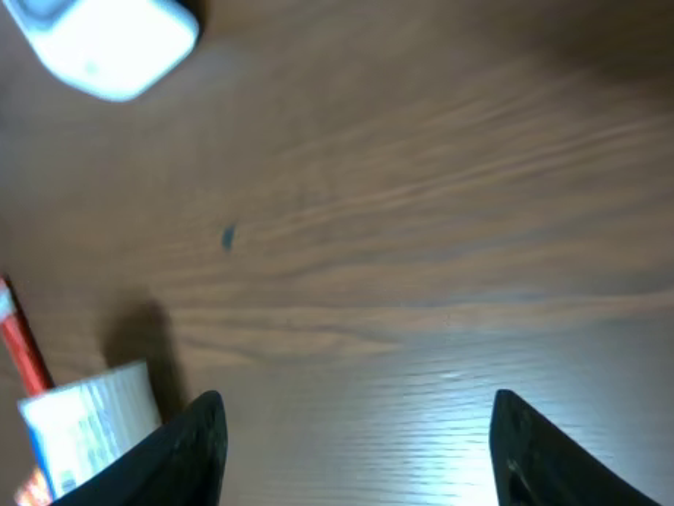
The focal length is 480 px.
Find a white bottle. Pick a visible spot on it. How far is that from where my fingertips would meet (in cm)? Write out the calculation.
Where the fingertips would meet: at (351, 435), depth: about 9.5 cm
White bottle: at (108, 43), depth: about 28.8 cm
Ahead = object depth - fingertip depth = 28.8 - 9.5 = 19.3 cm
Right of the fingertips: about -14.9 cm
Down from the fingertips: about -16.8 cm
Straight-line distance = sqrt(ahead^2 + right^2 + down^2) = sqrt(19.3^2 + (-14.9)^2 + (-16.8)^2) = 29.6 cm
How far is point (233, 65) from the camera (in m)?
0.30
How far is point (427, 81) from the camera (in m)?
0.25
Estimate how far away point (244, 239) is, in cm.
30.7
